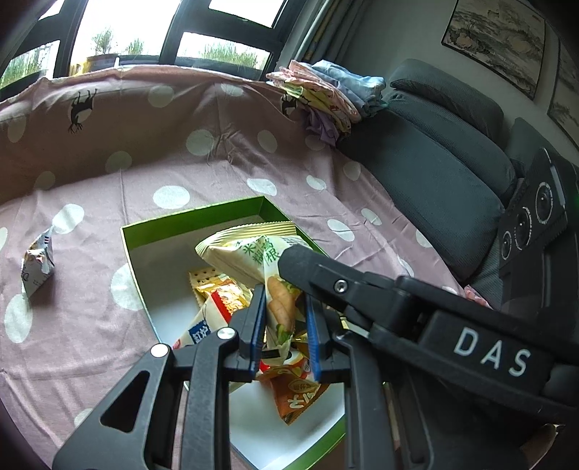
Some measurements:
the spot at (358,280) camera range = 0.077 m
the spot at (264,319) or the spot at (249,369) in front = The spot at (249,369)
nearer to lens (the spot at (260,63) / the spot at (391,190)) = The spot at (391,190)
